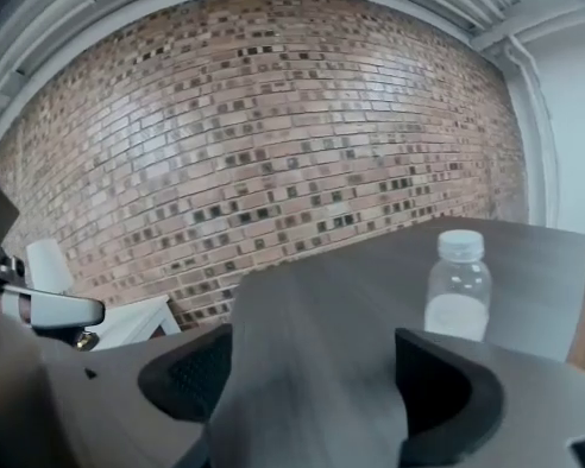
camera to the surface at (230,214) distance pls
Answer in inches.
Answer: ~29.1 inches.
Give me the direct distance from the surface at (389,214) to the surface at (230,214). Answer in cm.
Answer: ~76.3 centimetres.
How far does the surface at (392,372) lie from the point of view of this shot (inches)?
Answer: ~7.2 inches.
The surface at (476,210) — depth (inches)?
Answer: ~37.2 inches.
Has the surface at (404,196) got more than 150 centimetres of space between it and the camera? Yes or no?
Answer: No.
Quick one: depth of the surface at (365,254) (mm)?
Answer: ~643 millimetres.
